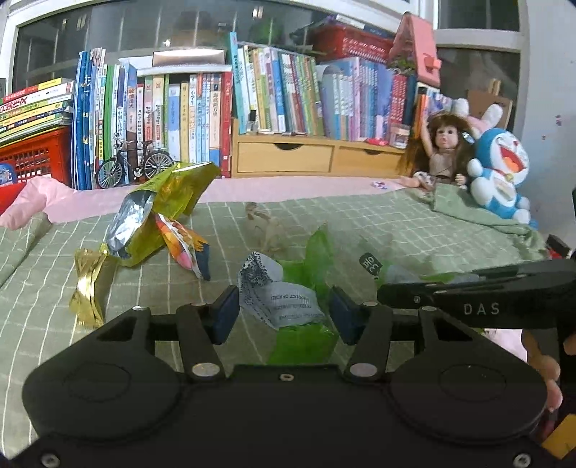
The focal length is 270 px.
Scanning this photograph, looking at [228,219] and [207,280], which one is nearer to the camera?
[207,280]

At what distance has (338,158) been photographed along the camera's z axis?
0.649 m

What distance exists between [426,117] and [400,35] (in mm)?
321

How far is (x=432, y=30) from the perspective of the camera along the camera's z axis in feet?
2.023

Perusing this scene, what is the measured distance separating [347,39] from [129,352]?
0.767 m

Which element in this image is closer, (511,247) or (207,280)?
(207,280)

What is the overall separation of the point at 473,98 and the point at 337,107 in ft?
1.573

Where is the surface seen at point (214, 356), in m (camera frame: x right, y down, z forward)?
(-0.019, 0.035, 0.064)

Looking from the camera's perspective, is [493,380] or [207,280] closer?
[493,380]

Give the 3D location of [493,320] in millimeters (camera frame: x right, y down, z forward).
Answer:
(94, 43, 90)

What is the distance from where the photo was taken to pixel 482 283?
0.352 ft

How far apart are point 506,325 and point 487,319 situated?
1.1cm

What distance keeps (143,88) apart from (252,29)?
0.449 meters

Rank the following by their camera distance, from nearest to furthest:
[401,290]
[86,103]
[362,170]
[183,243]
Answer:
[401,290] → [183,243] → [86,103] → [362,170]

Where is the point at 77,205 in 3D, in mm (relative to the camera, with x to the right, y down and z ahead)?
(-368, -39, 370)

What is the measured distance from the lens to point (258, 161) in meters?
0.583

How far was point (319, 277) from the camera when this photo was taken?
0.152m

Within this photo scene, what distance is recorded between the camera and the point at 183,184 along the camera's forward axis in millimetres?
254

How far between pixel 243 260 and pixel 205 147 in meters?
0.371

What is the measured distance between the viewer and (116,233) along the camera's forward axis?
196 millimetres

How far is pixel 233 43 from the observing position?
1.576 ft

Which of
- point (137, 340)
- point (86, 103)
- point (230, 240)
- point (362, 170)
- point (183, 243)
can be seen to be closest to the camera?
point (137, 340)

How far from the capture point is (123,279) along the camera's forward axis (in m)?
0.229
